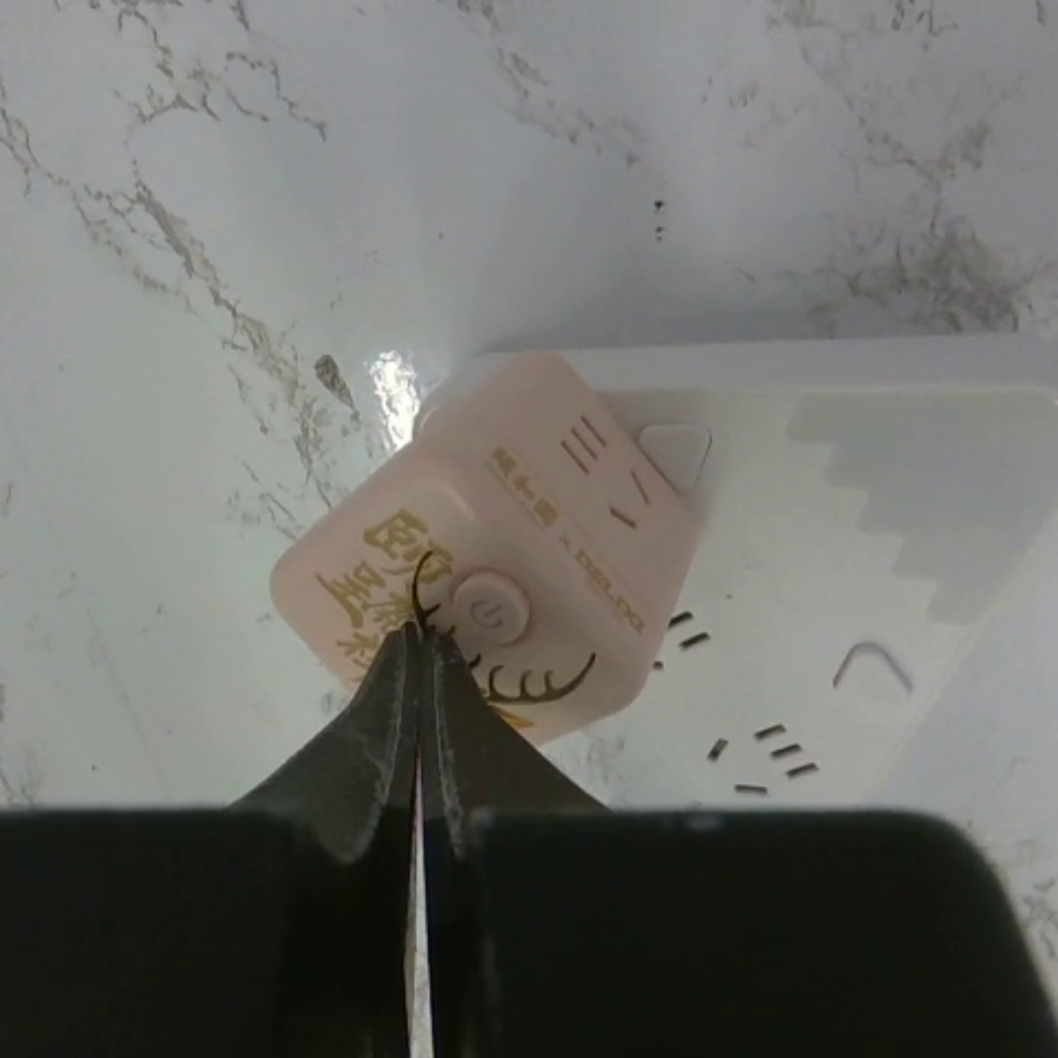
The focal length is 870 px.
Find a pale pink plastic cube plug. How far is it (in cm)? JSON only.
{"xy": [556, 534], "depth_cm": 14.3}
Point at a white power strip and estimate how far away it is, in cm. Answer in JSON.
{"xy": [873, 486], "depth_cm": 16.5}
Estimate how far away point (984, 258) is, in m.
0.19
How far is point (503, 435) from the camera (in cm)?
14.7
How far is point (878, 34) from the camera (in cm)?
17.6
